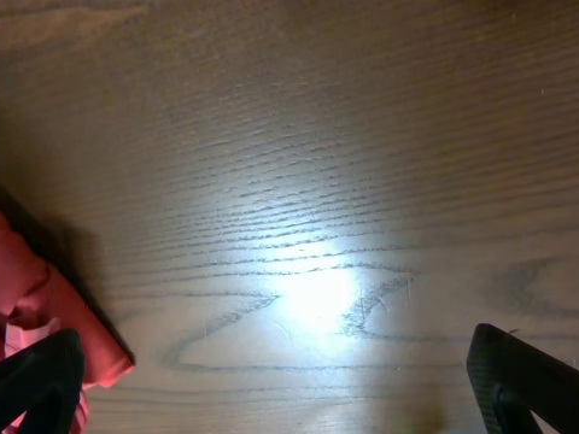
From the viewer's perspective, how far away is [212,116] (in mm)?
216

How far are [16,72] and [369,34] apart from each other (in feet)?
0.656

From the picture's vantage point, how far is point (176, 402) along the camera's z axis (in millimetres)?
306

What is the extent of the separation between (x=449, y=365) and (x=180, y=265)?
190mm

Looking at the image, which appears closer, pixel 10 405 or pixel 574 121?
pixel 10 405

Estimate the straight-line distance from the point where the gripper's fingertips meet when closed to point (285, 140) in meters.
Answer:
0.144

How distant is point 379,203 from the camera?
0.225 metres

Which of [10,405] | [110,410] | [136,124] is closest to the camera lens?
[10,405]

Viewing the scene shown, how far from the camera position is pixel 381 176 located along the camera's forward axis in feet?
0.719

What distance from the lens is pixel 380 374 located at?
0.892 feet

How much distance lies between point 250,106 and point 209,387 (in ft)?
0.694

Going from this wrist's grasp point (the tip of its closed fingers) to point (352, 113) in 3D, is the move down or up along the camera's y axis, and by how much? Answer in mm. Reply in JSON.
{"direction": "up", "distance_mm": 89}

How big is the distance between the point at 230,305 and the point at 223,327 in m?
0.020

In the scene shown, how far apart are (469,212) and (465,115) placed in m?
0.054

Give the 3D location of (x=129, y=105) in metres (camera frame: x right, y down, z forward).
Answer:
(-0.091, -0.064, 0.219)

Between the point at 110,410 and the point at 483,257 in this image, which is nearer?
the point at 483,257

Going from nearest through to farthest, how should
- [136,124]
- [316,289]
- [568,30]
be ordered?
[568,30], [136,124], [316,289]

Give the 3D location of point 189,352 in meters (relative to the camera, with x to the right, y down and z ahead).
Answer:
(-0.073, 0.100, 0.285)

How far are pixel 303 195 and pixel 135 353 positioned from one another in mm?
182

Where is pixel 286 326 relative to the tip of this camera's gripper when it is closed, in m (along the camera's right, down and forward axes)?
(0.002, 0.039, 0.171)

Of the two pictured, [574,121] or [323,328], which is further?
[323,328]

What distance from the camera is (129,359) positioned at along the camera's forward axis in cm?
29.4

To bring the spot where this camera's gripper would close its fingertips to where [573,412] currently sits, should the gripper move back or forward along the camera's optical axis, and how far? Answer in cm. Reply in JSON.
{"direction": "back", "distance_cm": 2.9}

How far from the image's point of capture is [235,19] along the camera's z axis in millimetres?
196

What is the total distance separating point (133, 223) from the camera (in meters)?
0.248

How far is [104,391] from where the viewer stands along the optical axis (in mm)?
311

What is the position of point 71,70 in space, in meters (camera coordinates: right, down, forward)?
(-0.123, -0.083, 0.215)
